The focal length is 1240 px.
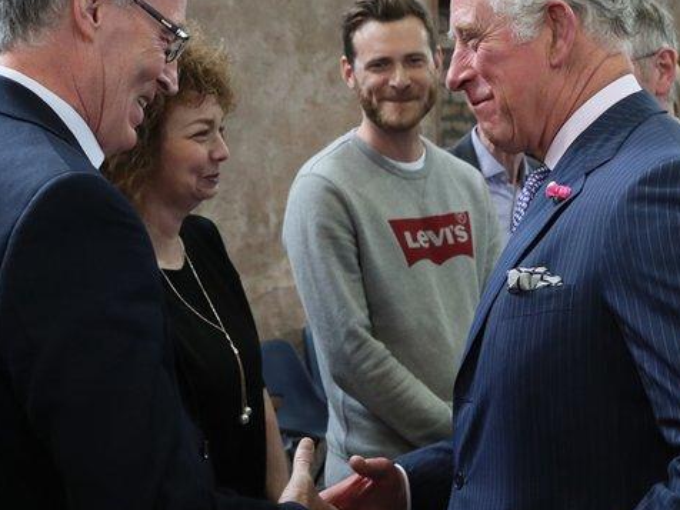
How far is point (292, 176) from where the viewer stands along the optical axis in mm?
6015

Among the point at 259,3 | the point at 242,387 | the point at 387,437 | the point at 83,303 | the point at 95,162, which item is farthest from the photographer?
the point at 259,3

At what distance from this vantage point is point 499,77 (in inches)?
69.9

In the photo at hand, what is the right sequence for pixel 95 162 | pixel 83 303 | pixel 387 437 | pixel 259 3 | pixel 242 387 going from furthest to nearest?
pixel 259 3 → pixel 387 437 → pixel 242 387 → pixel 95 162 → pixel 83 303

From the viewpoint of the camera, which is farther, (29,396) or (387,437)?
(387,437)

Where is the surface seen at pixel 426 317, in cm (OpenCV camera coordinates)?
(21, 15, 298)

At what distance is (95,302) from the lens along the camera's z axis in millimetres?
1450

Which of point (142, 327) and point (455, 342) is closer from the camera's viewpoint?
point (142, 327)

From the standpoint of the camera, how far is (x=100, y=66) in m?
1.68

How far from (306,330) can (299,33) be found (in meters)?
1.47

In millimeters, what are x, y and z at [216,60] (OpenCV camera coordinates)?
(-242, -380, 2424)

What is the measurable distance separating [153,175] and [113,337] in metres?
0.93

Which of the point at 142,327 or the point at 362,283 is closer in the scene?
the point at 142,327

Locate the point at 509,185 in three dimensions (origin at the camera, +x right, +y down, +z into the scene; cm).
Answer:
(55, -23, 402)

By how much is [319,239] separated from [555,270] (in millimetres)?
1347

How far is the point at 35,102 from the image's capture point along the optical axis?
64.6 inches

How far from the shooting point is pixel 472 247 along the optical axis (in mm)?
3164

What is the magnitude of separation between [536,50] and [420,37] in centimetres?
159

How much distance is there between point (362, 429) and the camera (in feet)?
9.83

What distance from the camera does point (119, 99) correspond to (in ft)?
5.59

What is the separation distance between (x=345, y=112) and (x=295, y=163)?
1.53 feet

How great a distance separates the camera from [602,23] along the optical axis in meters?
1.75

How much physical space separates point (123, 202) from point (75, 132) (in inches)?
8.0
